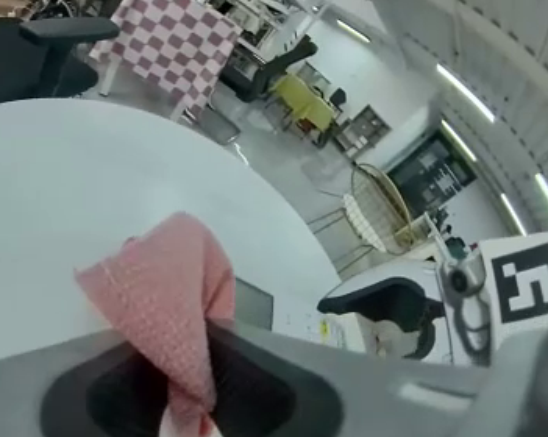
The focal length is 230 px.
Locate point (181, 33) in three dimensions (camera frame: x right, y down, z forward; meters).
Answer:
(-0.416, -1.005, 0.997)

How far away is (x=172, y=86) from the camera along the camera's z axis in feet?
3.97

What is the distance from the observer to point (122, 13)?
776 mm

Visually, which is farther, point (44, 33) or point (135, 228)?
point (44, 33)

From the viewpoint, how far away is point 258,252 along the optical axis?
9.62 inches

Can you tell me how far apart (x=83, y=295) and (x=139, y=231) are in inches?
2.47

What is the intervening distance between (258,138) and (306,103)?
128.7cm

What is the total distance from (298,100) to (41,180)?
12.215ft

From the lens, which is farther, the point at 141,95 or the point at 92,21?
the point at 141,95

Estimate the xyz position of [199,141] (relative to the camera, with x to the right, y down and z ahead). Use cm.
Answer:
(-8.8, -9.6, 27.1)

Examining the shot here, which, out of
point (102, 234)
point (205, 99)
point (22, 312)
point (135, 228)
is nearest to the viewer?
point (22, 312)

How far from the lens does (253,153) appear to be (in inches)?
88.39

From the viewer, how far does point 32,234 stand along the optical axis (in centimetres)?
8.8

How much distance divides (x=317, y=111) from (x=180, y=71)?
2640mm

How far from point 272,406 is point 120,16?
148.7 centimetres

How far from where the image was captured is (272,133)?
300.3cm

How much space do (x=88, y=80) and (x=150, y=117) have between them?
530mm

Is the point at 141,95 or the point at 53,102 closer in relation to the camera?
the point at 53,102

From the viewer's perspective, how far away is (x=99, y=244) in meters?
0.12

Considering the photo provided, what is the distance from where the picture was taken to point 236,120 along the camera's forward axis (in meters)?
2.40

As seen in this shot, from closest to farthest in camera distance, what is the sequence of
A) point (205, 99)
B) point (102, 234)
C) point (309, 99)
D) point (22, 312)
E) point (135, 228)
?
point (22, 312)
point (102, 234)
point (135, 228)
point (205, 99)
point (309, 99)

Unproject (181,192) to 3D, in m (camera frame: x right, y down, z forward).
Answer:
(-0.083, -0.024, 0.205)

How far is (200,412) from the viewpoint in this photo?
0.295 ft
